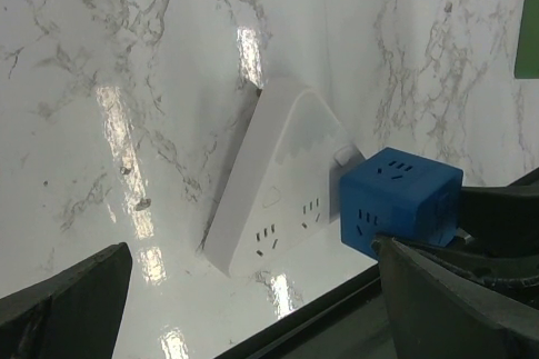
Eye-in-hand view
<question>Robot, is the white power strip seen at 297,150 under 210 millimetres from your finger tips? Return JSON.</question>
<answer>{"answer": true}</answer>
